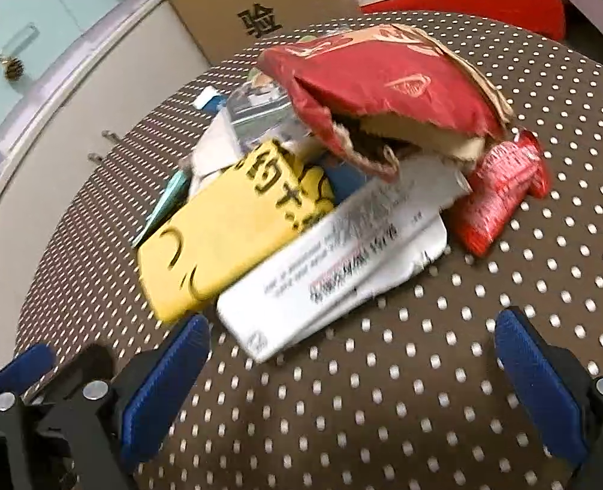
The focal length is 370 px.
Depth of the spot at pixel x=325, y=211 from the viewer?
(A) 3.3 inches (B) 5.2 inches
(B)
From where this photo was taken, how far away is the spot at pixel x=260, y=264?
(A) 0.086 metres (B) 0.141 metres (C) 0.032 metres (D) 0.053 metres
(B)
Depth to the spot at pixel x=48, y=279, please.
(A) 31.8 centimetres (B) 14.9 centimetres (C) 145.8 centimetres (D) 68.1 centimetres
(A)
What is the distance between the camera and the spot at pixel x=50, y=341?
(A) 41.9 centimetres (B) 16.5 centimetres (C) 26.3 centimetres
(C)
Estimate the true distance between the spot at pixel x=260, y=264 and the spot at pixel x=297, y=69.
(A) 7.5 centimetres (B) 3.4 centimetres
(A)
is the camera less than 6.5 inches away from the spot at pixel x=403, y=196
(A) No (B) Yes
(B)
